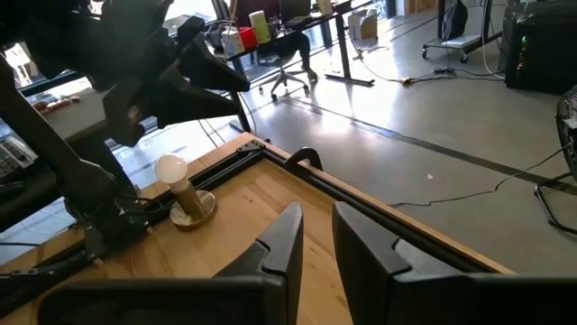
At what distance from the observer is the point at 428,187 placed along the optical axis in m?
1.716

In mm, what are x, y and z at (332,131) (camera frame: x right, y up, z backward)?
(326, 270, -2528)

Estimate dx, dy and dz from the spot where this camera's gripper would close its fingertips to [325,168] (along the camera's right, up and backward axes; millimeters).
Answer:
(210, -22, -2004)

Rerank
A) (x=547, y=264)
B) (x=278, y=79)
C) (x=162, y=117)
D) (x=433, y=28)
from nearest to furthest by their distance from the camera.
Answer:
(x=162, y=117)
(x=547, y=264)
(x=278, y=79)
(x=433, y=28)

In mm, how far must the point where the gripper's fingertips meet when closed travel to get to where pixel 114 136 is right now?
209

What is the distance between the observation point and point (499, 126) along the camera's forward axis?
201.9 cm

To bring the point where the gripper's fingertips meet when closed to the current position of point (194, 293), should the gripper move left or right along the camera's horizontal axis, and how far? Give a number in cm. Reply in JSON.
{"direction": "left", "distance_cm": 2.2}

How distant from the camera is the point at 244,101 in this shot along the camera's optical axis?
351.5 cm

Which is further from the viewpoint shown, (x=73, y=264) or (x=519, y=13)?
(x=519, y=13)

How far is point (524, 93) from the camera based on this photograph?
2.288 meters

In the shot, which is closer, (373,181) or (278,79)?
(373,181)

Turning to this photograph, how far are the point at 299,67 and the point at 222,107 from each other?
3533mm

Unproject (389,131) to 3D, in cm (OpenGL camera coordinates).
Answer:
(74.8, 24.8, -231.4)

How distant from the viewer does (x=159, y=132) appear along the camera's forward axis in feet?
11.189

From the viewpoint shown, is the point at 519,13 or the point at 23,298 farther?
the point at 519,13

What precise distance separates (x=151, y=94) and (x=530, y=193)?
1850mm

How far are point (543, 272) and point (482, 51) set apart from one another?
2678 mm

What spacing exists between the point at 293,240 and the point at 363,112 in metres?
2.712

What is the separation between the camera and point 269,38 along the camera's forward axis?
228.8 cm

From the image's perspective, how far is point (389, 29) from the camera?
15.181 ft

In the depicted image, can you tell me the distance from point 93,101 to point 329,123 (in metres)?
1.890

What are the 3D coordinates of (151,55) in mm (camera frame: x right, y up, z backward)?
(-134, 100, -271)

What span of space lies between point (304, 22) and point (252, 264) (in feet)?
8.861

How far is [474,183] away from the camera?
64.92 inches

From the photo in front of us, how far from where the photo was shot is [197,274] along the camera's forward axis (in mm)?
490

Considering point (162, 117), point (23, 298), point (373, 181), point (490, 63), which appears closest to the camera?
point (162, 117)

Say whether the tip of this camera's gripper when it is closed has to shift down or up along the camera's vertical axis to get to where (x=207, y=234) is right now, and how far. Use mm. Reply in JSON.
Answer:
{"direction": "down", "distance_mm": 120}
